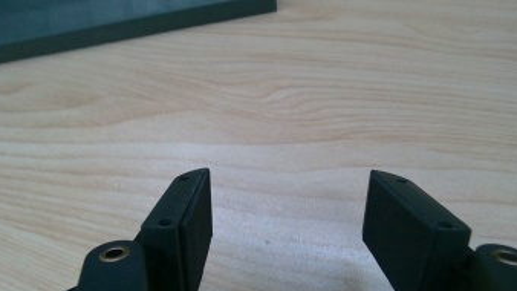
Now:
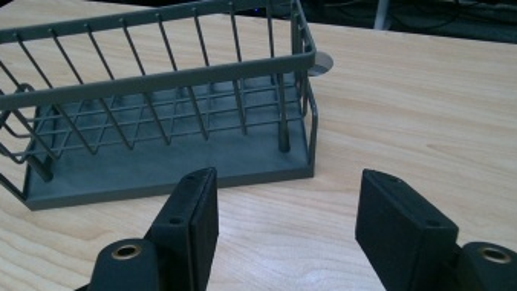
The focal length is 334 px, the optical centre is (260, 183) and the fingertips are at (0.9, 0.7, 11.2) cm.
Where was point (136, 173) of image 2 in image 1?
[65, 17]
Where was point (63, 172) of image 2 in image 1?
out of view
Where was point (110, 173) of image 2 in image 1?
[31, 19]
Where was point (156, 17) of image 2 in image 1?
out of view
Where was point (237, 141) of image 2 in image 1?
out of view
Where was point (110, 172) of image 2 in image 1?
[31, 17]
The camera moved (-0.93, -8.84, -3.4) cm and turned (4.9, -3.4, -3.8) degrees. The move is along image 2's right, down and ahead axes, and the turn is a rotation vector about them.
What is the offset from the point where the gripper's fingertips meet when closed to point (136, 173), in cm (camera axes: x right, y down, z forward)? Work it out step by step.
Match in image 1: (65, 17)
Lens distortion: small
With the camera's turn undone = (65, 17) rotated by (-4.9, 3.4, 3.8) degrees = (107, 45)
Parallax in y = 45 - 173 = -128 px
Pixels from centre = 45 - 183 = -138 px
Depth = (focal length · move down - pixels from centre · move ahead) / parallax = (334 · (-8.84) - (-138) · (-3.4)) / (-128) = (-2952.56 - 469.2) / (-128) = -3421.76 / (-128) = 26.7 cm
Right of the camera = (x - centre x) · depth / focal length = (136 - 260) · 26.7 / 334 = -9.9 cm
Down from the camera = (y - centre y) · depth / focal length = (173 - 183) · 26.7 / 334 = -0.8 cm
From the fingertips = (right, down, depth) - fingertips = (-9.9, -0.8, 26.7) - (0.9, 0.7, 11.2) = (-10.8, -1.5, 15.5) cm
Between the fingers? no
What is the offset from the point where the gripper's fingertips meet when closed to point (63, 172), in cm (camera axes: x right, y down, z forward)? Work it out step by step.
Match in image 1: out of view, so can't triangulate
Depth by eye ≈ 26.7 cm
Right of the camera ≈ -15.9 cm
Down from the camera ≈ -0.9 cm
From the fingertips = (right, down, depth) - fingertips = (-15.9, -0.9, 26.7) - (0.9, 0.7, 11.2) = (-16.8, -1.6, 15.5) cm
Between the fingers? no
